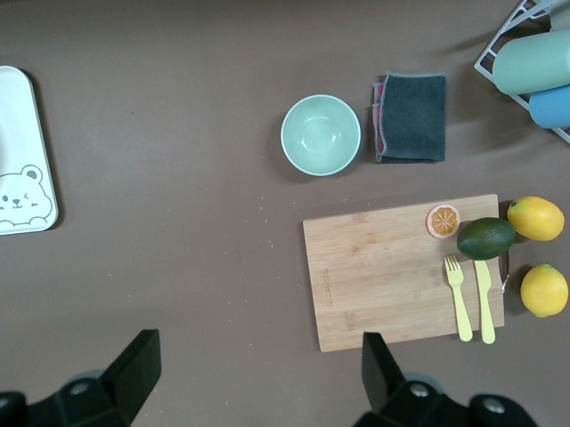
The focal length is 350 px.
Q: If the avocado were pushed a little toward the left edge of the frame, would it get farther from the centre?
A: No.
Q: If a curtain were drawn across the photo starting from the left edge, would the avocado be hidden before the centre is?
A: No.
